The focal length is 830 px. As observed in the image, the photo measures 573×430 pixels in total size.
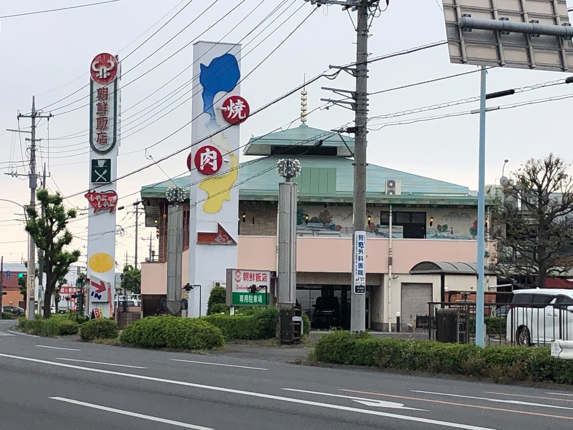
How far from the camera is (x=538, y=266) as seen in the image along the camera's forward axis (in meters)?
42.4

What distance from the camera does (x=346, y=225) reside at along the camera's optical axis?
5128cm

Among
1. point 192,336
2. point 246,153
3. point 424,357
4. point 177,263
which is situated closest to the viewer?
point 424,357

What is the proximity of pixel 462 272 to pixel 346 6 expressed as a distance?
67.4 feet

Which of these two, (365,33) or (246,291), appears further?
(246,291)

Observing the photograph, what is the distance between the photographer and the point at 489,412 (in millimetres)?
11398

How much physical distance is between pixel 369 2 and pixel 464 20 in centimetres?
550

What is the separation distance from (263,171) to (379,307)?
12.0 m

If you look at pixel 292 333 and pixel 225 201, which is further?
pixel 225 201

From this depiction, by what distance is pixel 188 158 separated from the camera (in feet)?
146

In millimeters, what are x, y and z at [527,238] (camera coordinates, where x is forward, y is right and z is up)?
(42906, 12492, -1218)

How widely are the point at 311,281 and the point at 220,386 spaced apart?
35.4 metres

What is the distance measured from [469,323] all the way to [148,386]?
1205 centimetres

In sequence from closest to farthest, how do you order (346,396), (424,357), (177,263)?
1. (346,396)
2. (424,357)
3. (177,263)

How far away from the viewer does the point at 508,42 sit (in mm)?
16844

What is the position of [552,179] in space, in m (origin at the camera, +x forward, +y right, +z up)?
(41.06, 13.18, 1.76)

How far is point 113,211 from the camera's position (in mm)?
48312

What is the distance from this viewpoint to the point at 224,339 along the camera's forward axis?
30.1 m

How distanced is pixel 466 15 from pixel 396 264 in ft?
107

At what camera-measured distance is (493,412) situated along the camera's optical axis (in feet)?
37.6

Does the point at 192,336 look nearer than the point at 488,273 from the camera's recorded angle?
Yes

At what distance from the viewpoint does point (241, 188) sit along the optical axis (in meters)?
51.4

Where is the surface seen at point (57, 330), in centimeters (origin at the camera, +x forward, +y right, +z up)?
(3950, -1092, -550)
